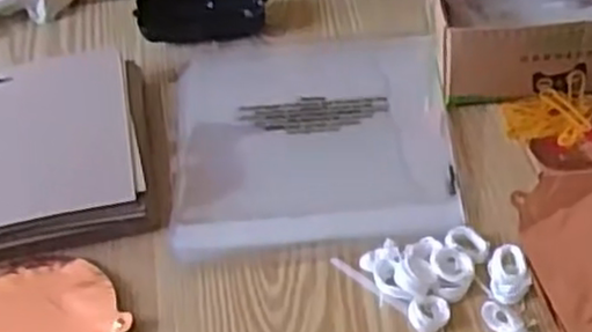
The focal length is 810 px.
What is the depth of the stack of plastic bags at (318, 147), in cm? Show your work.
Edges: (175, 147), (452, 149)
Actual span ≈ 21.4 cm
Span in pixels = √((452 − 175)² + (149 − 147)²) = 277 px
Depth = focal length × actual span / span in pixels = 810 × 21.4 / 277 = 62.6 cm
